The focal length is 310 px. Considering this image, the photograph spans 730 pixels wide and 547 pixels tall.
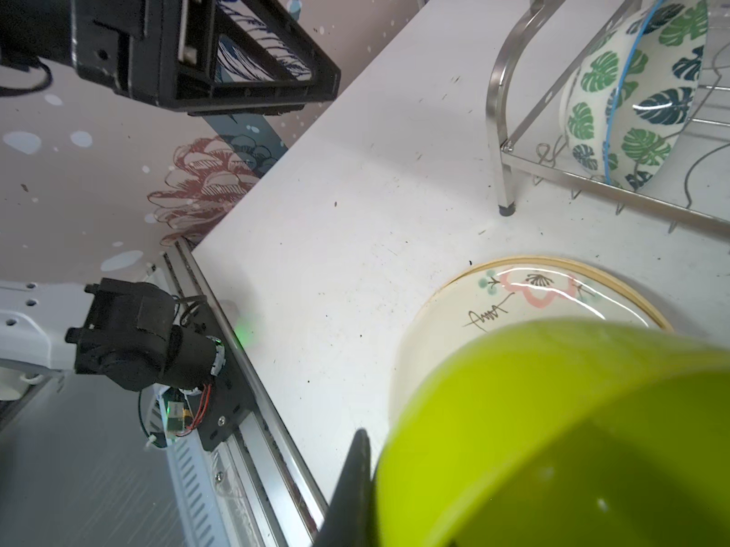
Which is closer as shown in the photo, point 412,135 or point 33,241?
point 412,135

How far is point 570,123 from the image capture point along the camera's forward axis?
8.35 inches

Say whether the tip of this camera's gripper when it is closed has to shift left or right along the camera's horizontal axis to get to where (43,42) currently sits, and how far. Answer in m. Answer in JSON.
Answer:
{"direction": "left", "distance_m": 0.138}

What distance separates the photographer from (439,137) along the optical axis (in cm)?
43.1

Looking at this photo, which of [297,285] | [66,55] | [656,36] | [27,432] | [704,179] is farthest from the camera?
[27,432]

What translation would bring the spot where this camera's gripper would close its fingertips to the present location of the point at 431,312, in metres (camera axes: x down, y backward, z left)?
(-0.016, -0.182, -0.056)

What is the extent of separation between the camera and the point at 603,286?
21.6 centimetres

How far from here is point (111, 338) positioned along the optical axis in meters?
0.302

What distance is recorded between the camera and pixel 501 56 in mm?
226

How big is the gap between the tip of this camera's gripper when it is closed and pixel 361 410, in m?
0.223

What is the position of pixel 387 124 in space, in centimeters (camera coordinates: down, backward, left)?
(-23.1, -50.4, -3.8)

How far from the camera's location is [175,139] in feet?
1.833

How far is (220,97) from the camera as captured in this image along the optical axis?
0.447 feet

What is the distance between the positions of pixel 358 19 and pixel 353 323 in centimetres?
61.8

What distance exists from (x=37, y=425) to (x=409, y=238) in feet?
2.200

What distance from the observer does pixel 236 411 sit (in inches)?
14.45

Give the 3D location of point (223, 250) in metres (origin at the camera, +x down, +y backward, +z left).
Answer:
(-0.037, -0.546, 0.242)

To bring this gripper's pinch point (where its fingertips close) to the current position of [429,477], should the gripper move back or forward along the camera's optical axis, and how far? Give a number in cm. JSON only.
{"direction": "back", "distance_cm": 3.3}

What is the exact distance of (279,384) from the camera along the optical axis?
1.191ft

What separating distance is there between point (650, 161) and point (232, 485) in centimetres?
47.8

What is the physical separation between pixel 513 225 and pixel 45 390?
800 millimetres

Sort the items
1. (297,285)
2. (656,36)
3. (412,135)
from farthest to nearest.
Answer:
(412,135), (297,285), (656,36)

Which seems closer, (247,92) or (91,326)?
(247,92)

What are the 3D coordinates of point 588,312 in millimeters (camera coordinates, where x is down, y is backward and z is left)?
(28, -220, -168)

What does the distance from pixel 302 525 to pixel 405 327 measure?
0.191 meters

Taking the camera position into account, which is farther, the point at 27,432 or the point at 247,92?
the point at 27,432

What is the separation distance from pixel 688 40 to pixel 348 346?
1.214 ft
